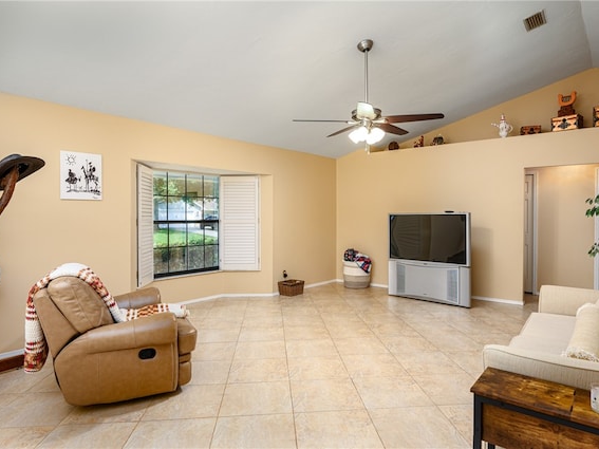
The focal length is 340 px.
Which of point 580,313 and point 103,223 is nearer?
point 580,313

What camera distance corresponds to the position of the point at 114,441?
6.74 feet

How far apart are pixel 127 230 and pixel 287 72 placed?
2.60 meters

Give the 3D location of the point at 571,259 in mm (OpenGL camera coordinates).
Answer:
(4289, -551, -5142)

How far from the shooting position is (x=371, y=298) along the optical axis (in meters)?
5.46

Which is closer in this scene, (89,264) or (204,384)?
(204,384)

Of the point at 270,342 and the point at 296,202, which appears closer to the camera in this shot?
the point at 270,342

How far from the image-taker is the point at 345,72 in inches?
150

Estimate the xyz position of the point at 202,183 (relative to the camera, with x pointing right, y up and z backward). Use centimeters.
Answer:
(-156, 67, -553)

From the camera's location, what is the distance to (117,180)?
13.1ft

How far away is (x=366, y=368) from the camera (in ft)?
9.63

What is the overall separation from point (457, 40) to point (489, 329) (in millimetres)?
3265

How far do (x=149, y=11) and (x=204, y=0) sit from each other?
426mm

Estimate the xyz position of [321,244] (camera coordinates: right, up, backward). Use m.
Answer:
(0.44, -0.39, -6.48)

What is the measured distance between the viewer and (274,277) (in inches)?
223

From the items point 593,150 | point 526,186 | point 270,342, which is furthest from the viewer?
point 526,186

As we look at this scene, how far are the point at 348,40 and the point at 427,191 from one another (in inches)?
125

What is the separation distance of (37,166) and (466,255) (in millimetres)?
4937

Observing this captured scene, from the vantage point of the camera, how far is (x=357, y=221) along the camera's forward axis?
6.50 m

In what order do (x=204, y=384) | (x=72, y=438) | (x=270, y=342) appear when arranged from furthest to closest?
1. (x=270, y=342)
2. (x=204, y=384)
3. (x=72, y=438)

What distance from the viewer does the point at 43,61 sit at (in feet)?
9.71

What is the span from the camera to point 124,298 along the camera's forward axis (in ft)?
10.4

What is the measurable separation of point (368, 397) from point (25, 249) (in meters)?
3.40
